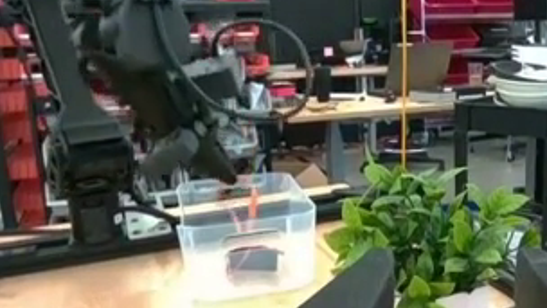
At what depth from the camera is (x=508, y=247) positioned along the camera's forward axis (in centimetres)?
37.3

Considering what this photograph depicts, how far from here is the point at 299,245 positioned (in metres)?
0.595

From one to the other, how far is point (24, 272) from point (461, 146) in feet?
5.233

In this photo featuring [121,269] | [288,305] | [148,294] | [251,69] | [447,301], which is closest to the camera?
[447,301]

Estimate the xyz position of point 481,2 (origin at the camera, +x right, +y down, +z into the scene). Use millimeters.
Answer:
(1659, -1218, 4479)

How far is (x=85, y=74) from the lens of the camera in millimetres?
722

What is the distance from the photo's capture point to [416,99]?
2.513m

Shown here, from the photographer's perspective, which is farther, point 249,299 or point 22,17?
point 22,17

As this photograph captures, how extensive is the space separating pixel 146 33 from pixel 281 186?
0.258m

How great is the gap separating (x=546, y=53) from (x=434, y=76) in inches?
27.56

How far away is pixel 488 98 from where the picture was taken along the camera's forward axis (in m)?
1.936

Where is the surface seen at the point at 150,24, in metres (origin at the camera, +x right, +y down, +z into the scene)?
(-0.105, -0.114, 0.553)

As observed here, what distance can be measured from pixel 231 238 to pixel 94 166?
0.670 feet

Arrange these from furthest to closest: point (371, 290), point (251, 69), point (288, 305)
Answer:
point (251, 69)
point (288, 305)
point (371, 290)

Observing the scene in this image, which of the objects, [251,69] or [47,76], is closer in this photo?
[47,76]

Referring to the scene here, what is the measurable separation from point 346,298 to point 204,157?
552mm

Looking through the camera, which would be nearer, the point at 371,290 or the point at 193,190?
the point at 371,290

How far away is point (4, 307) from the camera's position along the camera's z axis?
0.617 meters

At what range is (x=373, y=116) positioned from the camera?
239.5 cm

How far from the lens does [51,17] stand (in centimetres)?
72.9

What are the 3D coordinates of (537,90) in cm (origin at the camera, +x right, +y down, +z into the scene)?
(86.0, -20.9, 179.1)

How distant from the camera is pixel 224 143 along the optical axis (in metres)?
0.642

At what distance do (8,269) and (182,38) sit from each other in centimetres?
33.8
